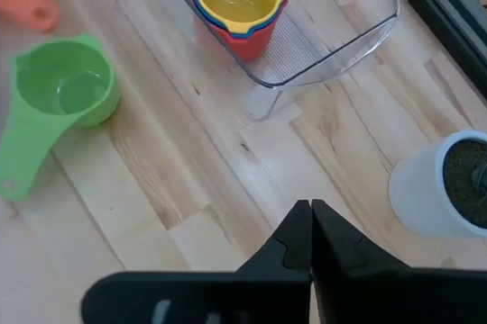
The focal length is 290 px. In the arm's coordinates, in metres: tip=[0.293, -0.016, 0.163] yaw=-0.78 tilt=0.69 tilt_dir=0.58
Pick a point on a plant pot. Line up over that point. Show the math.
Plant pot: pixel (427, 212)
Going straight down, the gripper lands at: (260, 240)
Error right in the image ≈ 0.148 m
Error up in the image ≈ 0.023 m
Image right, in the arm's axes = (cos(yaw), sin(yaw)) = (cos(-0.78), sin(-0.78)) = (0.711, -0.703)
Image up, in the arm's axes = (-sin(yaw), cos(yaw)) = (0.703, 0.711)
Move = error right × image right + error up × image up = 0.148 × (0.711, -0.703) + 0.023 × (0.703, 0.711) = (0.121, -0.088) m
New position = tip + move = (0.293, -0.016) + (0.121, -0.088) = (0.414, -0.104) m
Length of the move = √(0.121² + (-0.088)²) = 0.150 m
Lined up before moving (within 0.02 m)? 0.150 ≥ 0.02, so no
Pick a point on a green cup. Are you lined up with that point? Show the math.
Green cup: pixel (66, 90)
Going straight down, the gripper lands at: (260, 240)
Error right in the image ≈ -0.184 m
Error up in the image ≈ 0.130 m
Image right, in the arm's axes = (cos(yaw), sin(yaw)) = (cos(-0.78), sin(-0.78)) = (0.711, -0.703)
Image up, in the arm's axes = (-sin(yaw), cos(yaw)) = (0.703, 0.711)
Move = error right × image right + error up × image up = -0.184 × (0.711, -0.703) + 0.130 × (0.703, 0.711) = (-0.039, 0.222) m
New position = tip + move = (0.293, -0.016) + (-0.039, 0.222) = (0.254, 0.206) m
Length of the move = √((-0.039)² + 0.222²) = 0.225 m
Lined up (within 0.02 m)? 0.225 ≥ 0.02, so no
